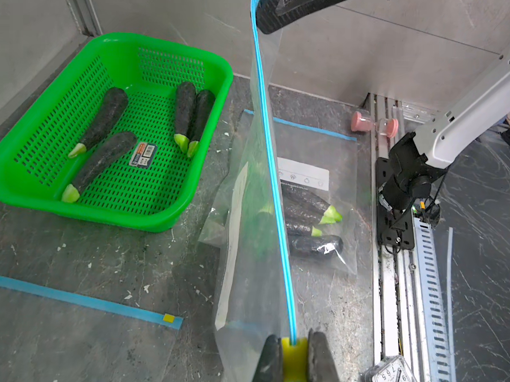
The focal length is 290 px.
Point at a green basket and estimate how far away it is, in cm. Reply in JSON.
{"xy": [161, 47], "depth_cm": 57.7}
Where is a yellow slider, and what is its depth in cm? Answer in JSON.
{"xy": [295, 361], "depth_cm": 8.3}
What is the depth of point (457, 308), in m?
0.497
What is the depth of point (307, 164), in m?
0.606
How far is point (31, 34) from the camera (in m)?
0.586
